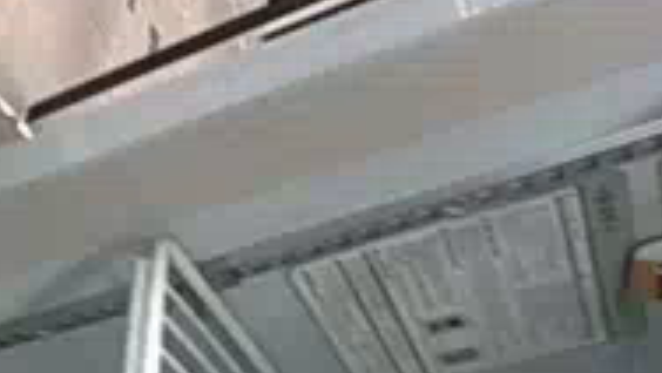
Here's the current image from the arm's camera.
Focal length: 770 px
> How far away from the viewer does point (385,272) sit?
392 mm
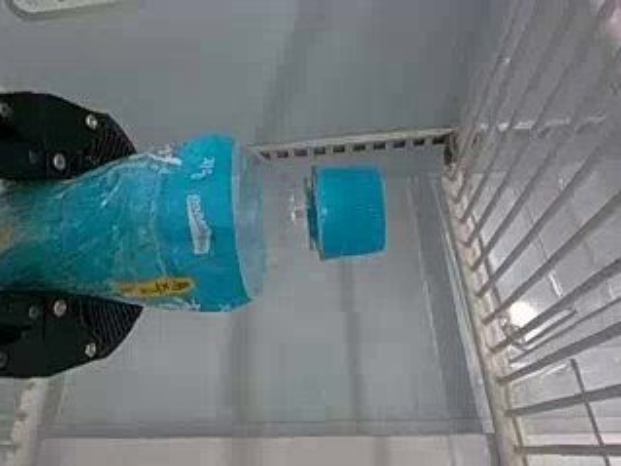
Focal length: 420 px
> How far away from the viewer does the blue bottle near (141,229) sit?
115 mm
